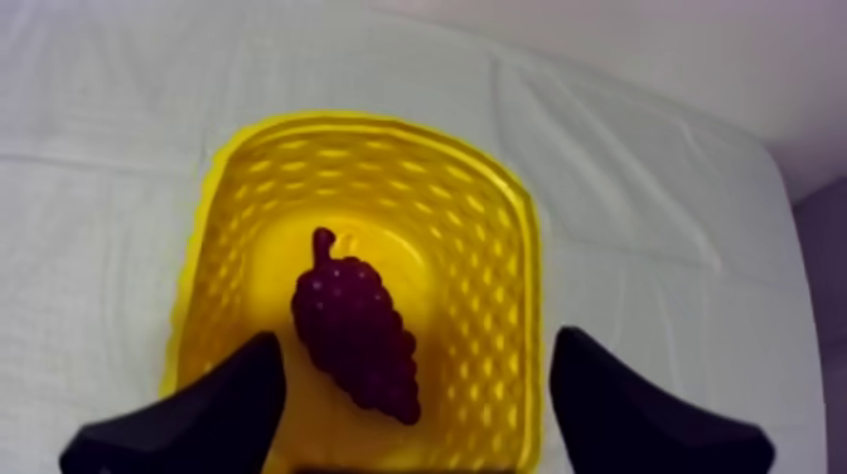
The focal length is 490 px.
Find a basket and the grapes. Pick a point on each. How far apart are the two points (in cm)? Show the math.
Basket: pixel (504, 227), depth: about 31.3 cm
Grapes: pixel (357, 337), depth: about 31.1 cm
Offset in the image plane: about 11.9 cm
Depth offset = 31.3 - 31.1 = 0.2 cm
Straight-line distance = sqrt(offset in the image plane^2 + depth offset^2) = sqrt(11.9^2 + 0.2^2) = 11.9 cm
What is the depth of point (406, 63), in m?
0.45
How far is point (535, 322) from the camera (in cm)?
27.6
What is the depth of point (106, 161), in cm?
31.9
